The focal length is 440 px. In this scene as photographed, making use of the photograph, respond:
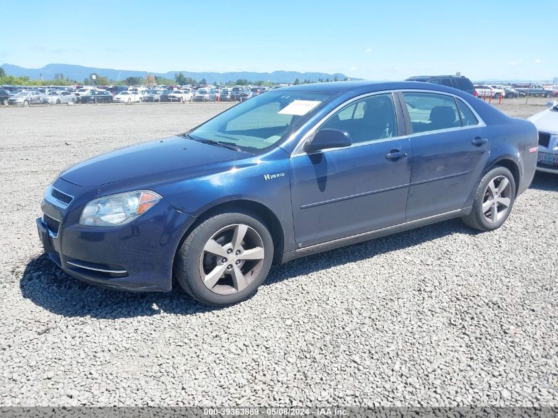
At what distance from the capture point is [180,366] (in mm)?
2821

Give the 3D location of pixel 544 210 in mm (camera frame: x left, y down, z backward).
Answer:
(-3676, 18, -6111)

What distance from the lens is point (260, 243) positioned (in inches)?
140

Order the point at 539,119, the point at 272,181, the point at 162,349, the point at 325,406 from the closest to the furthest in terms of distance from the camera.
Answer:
the point at 325,406 → the point at 162,349 → the point at 272,181 → the point at 539,119

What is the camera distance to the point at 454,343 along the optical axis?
10.0ft

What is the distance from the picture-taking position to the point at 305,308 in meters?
3.52

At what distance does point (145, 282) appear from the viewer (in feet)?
10.6

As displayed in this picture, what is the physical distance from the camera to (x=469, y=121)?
4.85 metres

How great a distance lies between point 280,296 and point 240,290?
1.21 feet

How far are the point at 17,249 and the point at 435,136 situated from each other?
4476mm

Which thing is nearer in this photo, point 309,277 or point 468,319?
point 468,319

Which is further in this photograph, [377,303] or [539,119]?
[539,119]

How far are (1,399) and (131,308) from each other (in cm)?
111

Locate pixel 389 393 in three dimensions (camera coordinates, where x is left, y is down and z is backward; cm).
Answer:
(-64, 108, -257)

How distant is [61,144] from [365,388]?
1170cm

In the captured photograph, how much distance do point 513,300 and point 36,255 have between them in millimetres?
4465

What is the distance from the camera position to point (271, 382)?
2670 millimetres

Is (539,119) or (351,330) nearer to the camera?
(351,330)

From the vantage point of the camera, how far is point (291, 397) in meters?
2.55

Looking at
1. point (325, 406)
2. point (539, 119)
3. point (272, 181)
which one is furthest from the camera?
point (539, 119)

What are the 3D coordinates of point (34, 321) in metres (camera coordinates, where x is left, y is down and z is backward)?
(1.81, 0.84, -3.26)

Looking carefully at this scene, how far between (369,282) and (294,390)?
1.58 metres

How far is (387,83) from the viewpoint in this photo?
14.8 ft
